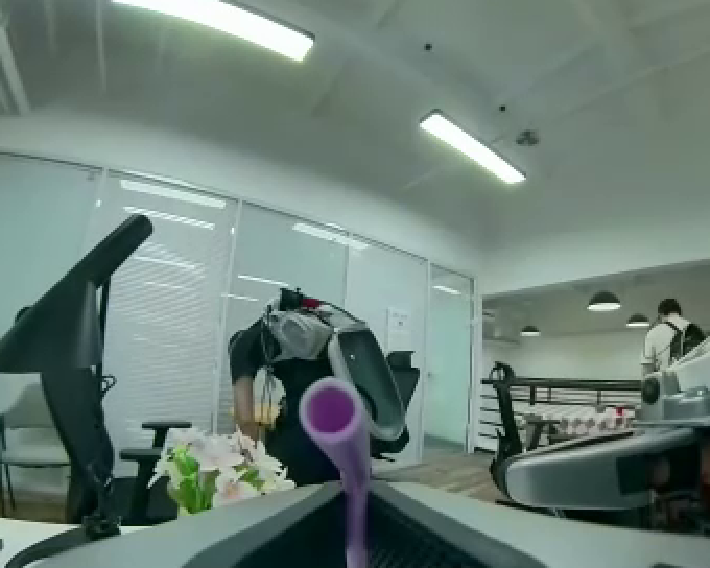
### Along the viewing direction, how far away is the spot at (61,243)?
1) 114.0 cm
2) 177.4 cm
2

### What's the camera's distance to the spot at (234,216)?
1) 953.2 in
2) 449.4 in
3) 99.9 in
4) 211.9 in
3

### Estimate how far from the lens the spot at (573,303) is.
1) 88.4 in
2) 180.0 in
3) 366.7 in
2

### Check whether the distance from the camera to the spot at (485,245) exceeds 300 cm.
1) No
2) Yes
2

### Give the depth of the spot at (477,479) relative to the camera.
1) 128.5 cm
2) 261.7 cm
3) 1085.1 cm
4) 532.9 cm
2

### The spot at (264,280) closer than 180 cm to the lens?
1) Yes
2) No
2

